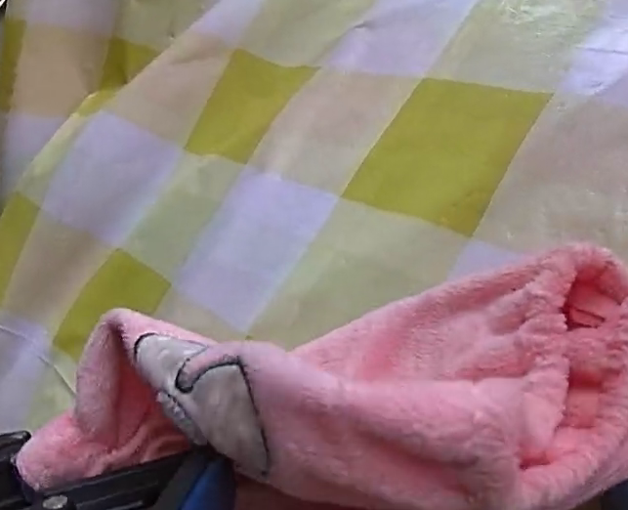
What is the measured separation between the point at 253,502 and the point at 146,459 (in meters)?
0.030

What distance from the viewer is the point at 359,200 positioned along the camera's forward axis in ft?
0.624

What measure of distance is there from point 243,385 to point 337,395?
0.057 feet

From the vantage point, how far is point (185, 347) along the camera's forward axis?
0.389 feet

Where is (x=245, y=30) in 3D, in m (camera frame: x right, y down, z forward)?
(-0.035, -0.107, 0.275)

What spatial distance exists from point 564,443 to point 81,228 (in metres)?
0.239

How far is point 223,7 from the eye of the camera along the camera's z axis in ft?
0.939

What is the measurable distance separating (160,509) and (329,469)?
31 millimetres

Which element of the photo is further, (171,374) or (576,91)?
(576,91)

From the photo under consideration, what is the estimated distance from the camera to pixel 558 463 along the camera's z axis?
0.092 meters

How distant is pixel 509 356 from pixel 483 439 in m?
0.021

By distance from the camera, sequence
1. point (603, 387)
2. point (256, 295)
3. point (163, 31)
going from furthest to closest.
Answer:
point (163, 31)
point (256, 295)
point (603, 387)

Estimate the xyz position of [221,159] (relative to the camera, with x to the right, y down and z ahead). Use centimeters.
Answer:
(-3.9, -4.0, 25.0)

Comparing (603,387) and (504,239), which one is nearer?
(603,387)

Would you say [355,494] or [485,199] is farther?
[485,199]

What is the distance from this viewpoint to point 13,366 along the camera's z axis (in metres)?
0.267

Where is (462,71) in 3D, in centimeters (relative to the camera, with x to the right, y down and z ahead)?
(4.9, -6.3, 19.3)

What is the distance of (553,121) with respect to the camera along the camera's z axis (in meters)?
0.157

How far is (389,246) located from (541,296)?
0.066 meters

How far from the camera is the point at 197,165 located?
25.7 centimetres

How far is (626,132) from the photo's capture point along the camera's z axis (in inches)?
5.60

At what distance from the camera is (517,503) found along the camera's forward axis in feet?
0.295

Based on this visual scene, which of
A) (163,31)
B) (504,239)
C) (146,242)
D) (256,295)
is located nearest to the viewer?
(504,239)
